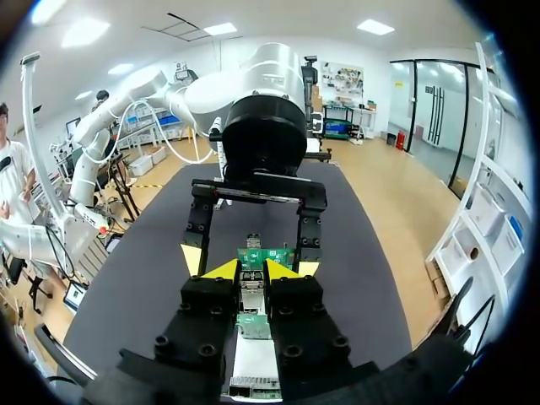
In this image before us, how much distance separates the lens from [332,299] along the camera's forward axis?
9.99 inches

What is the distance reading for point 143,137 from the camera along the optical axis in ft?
12.788

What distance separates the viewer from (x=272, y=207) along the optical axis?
481 millimetres

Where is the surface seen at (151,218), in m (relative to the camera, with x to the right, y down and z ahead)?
(-0.325, 0.066, 0.466)

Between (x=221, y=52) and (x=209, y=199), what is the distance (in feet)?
14.325

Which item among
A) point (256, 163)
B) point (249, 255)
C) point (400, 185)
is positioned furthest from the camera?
point (400, 185)

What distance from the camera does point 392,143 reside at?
10.578 ft

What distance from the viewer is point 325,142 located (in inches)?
130.19

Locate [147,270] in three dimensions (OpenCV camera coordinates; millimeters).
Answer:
(-248, 163, 315)

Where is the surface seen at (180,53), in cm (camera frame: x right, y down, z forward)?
(-194.9, -355.1, 299.5)

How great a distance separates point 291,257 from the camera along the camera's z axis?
0.185m

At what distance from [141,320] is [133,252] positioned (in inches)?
7.60

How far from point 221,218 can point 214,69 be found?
422.5 cm

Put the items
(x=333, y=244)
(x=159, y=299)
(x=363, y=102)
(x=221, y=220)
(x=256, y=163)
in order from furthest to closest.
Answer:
(x=363, y=102) > (x=221, y=220) > (x=333, y=244) > (x=159, y=299) > (x=256, y=163)

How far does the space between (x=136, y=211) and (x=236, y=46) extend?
386.3 cm

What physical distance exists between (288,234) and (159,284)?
303 mm

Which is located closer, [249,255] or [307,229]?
[307,229]

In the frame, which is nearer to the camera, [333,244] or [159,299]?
[159,299]

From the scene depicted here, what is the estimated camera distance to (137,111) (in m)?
3.691

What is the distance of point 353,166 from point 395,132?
2.548 m

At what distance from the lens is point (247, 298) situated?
119 mm

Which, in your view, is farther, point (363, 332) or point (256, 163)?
point (363, 332)

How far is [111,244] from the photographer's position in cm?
85.1
